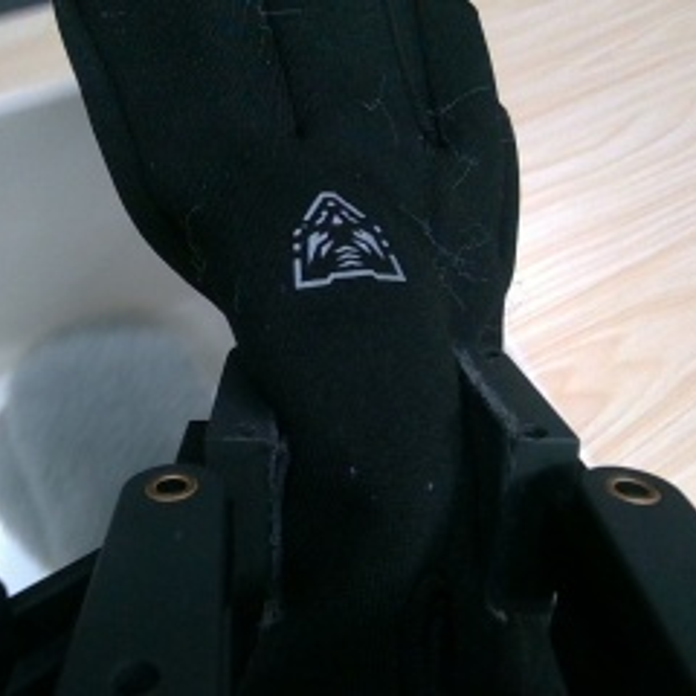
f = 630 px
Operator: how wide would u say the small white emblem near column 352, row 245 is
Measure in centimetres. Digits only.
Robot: 1.3
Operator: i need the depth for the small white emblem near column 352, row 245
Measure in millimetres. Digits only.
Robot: 89
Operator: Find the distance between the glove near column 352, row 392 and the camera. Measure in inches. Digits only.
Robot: 3.3
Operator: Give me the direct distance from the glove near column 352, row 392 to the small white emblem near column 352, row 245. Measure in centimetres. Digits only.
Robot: 2.1
